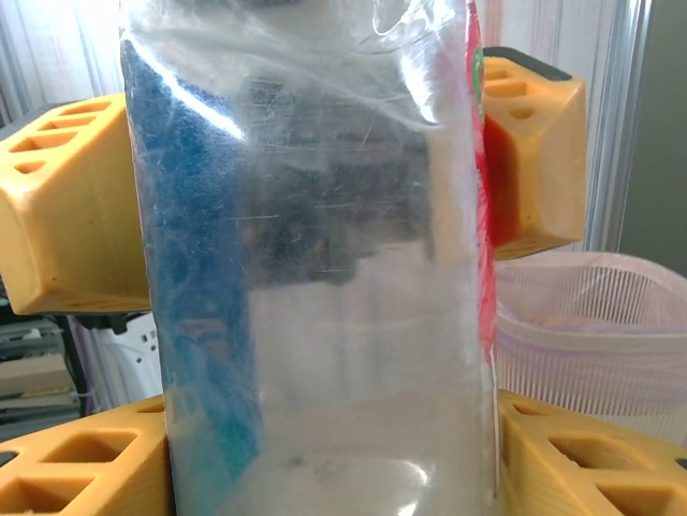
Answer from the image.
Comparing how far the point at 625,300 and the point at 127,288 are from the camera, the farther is the point at 625,300.
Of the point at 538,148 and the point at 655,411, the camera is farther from the point at 655,411.
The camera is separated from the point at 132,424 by 0.073 m.
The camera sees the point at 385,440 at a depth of 0.060 m.
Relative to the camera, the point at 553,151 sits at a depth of 0.069 m.
